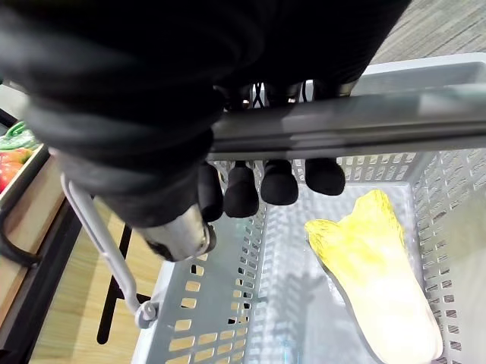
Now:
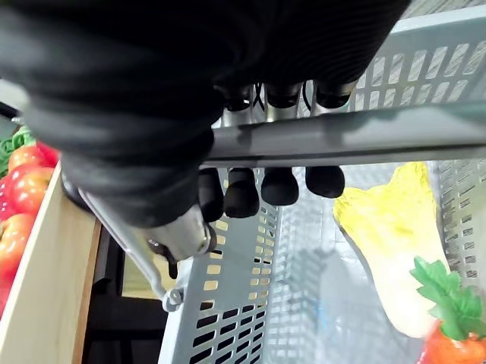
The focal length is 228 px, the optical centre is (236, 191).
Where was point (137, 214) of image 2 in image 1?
on the gripper
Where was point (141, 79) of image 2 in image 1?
on the gripper
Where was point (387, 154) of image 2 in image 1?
on the gripper
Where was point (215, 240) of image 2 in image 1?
on the gripper
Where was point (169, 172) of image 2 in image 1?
on the gripper
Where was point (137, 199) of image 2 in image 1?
on the gripper
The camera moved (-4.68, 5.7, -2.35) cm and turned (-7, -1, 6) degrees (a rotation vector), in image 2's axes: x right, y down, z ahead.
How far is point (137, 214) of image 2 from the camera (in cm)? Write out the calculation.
Match in image 1: it moves with the camera, so can't triangulate
Estimated depth ~ 6.8 cm
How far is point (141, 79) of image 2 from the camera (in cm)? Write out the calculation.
Match in image 1: it moves with the camera, so can't triangulate
Estimated depth ~ 4.3 cm
